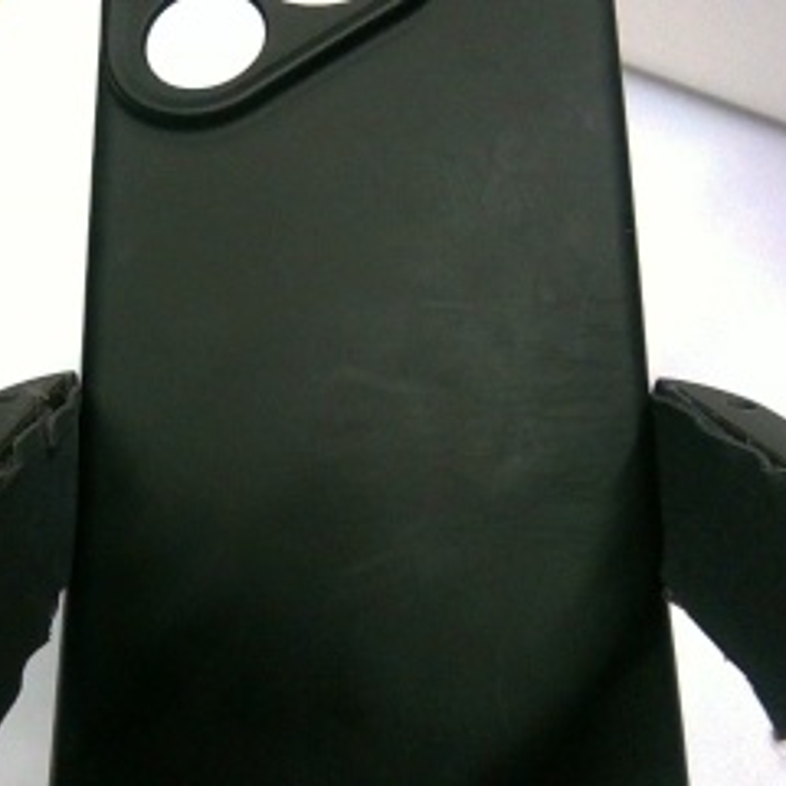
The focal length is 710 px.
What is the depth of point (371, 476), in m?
0.086
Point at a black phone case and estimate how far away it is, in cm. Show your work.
Pixel: (368, 607)
Edge pixels: (86, 392), (646, 392)
Apparent size = 646 - 86 = 560 px
Real size ~ 6.9 cm
Depth = focal length * real size / apparent size = 710 * 6.9 / 560 = 8.7 cm
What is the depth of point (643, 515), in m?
0.085
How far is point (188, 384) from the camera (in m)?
0.087
